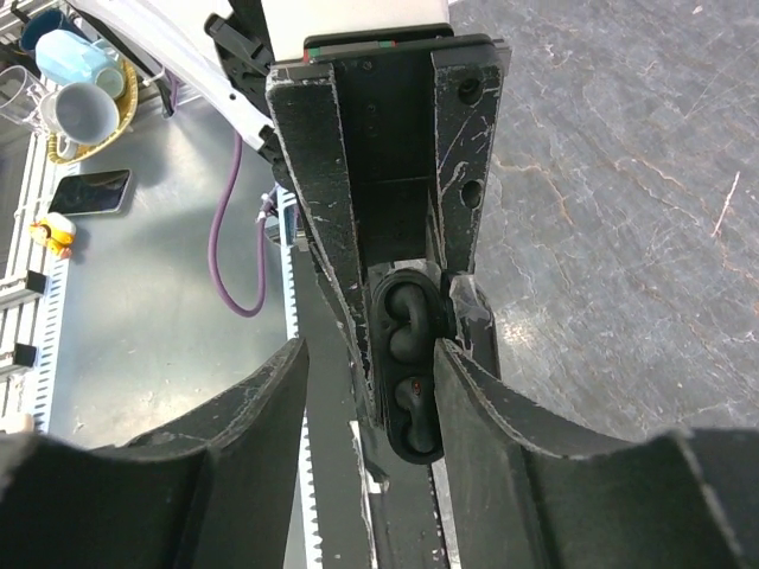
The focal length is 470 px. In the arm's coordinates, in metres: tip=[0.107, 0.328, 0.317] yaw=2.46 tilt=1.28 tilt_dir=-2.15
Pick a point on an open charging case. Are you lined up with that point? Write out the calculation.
Open charging case: at (407, 391)
Where the gripper would land if lowered vertically: (381, 358)
Gap right in the image ~ 0.008 m
Gap up in the image ~ -0.012 m
Image right, in the arm's axes = (cos(yaw), sin(yaw)) = (cos(2.46), sin(2.46)) = (-0.777, 0.630)
Image up, in the arm's axes = (-sin(yaw), cos(yaw)) = (-0.630, -0.777)
Move = gap right * image right + gap up * image up = 0.008 * (-0.777, 0.630) + (-0.012) * (-0.630, -0.777) = (0.001, 0.014) m
Target = tip + move = (0.107, 0.328) + (0.001, 0.014) = (0.108, 0.342) m
Length of the move = sqrt(0.001**2 + 0.014**2) = 0.014 m
Lined up (within 0.02 m)? 0.014 < 0.02, so yes
